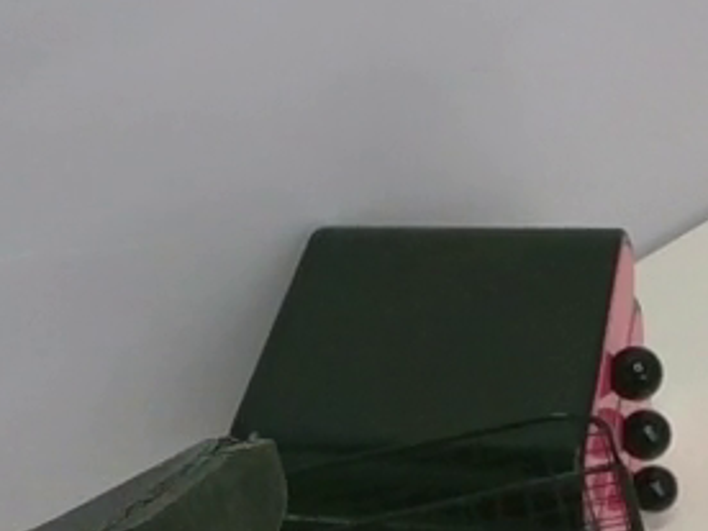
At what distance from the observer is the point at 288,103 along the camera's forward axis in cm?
65.0

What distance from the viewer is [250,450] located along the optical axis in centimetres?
14.7

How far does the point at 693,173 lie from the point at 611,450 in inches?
12.98

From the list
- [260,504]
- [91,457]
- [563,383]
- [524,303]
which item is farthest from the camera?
[91,457]

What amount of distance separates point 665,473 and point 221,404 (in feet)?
0.963

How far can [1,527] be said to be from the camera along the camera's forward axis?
742mm

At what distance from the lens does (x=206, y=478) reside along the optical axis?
5.11 inches

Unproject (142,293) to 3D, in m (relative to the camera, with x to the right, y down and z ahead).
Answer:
(-0.117, 0.019, 0.683)

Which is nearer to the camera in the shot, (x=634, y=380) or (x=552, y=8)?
(x=634, y=380)

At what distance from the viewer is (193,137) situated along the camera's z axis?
2.097 feet

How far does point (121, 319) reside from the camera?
68.9 cm

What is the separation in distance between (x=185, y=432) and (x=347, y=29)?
0.288 m

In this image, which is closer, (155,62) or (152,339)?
(155,62)

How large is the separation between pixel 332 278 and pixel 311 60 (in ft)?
0.404

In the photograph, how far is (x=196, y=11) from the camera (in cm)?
60.0

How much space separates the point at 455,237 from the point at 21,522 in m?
0.332

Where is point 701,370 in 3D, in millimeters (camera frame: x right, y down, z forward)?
(246, 76, 749)

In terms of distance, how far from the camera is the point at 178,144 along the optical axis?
63.8cm

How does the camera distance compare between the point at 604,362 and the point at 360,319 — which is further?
the point at 360,319

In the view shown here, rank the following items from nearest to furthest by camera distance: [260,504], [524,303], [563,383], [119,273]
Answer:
1. [260,504]
2. [563,383]
3. [524,303]
4. [119,273]

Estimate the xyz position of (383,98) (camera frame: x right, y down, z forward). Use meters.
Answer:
(0.021, -0.096, 0.673)

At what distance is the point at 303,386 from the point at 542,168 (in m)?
0.249

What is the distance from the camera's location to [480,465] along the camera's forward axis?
54.2 centimetres
